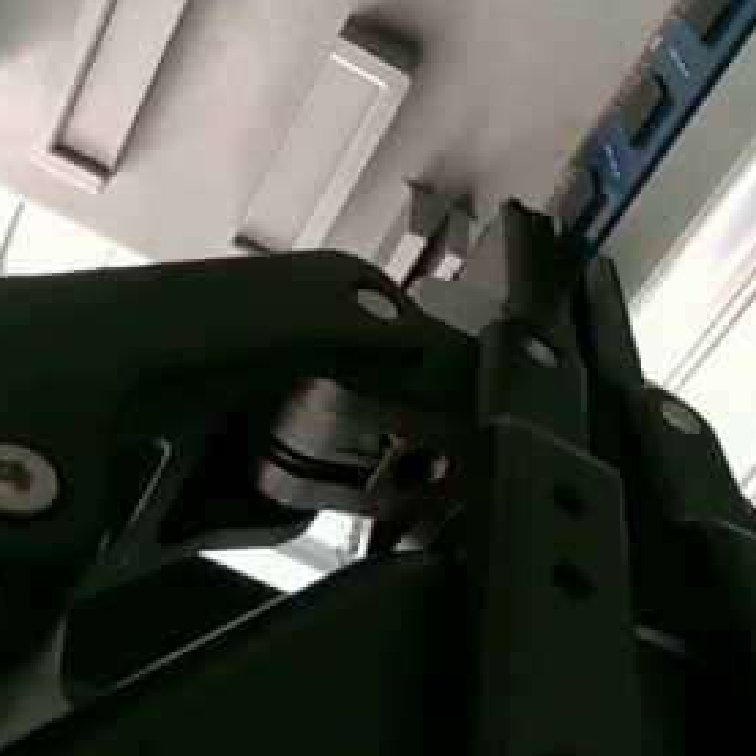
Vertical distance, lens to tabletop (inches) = 9.2
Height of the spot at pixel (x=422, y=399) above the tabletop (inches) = 5.4
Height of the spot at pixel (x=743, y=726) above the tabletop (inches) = 6.9
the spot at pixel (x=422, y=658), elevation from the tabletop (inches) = 6.9
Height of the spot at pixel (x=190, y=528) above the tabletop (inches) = 6.0
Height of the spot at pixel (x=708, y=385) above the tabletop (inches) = 0.0
